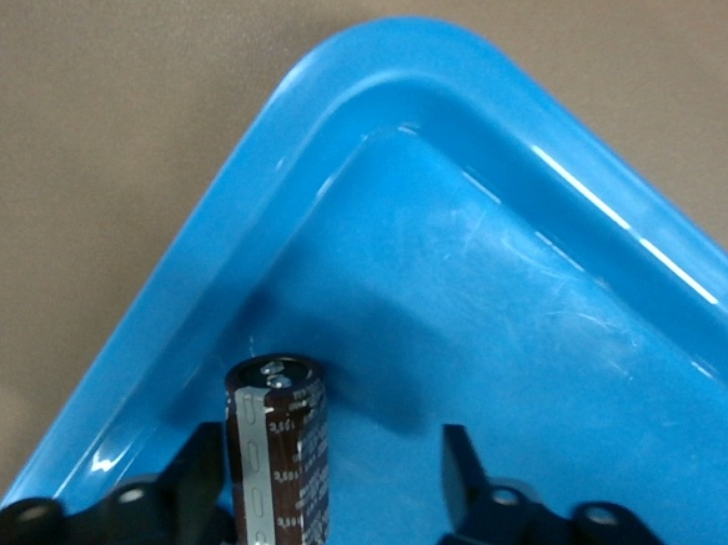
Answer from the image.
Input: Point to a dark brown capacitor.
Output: [280, 459]
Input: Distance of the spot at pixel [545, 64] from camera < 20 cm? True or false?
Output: true
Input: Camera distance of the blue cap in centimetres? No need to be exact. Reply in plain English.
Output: I don't see any blue cap in this image.
